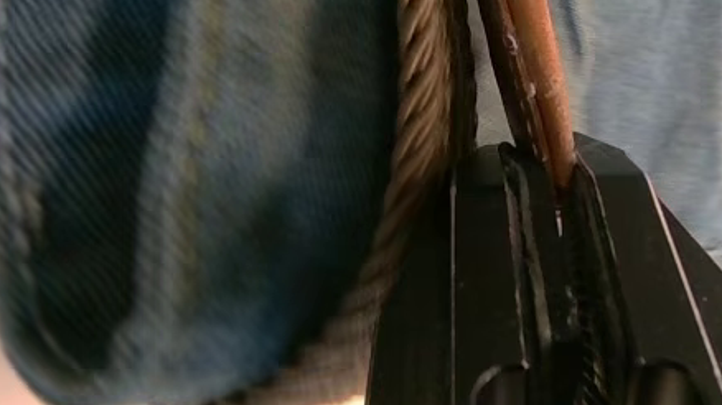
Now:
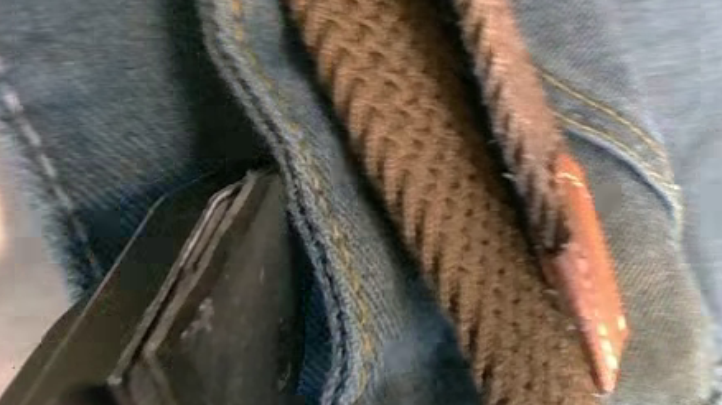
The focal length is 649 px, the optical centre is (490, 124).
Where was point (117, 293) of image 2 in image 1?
on the gripper
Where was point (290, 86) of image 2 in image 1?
out of view
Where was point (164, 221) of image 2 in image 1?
on the gripper
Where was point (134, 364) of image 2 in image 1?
on the gripper
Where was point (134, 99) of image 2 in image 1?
out of view
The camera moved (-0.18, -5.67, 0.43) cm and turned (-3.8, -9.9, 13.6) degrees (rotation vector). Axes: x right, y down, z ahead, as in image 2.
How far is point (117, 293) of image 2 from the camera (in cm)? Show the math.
In image 1: it moves with the camera, so can't triangulate
Depth by eye: about 6.2 cm
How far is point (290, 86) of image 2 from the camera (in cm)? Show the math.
In image 1: out of view, so can't triangulate
Depth by eye: about 8.2 cm
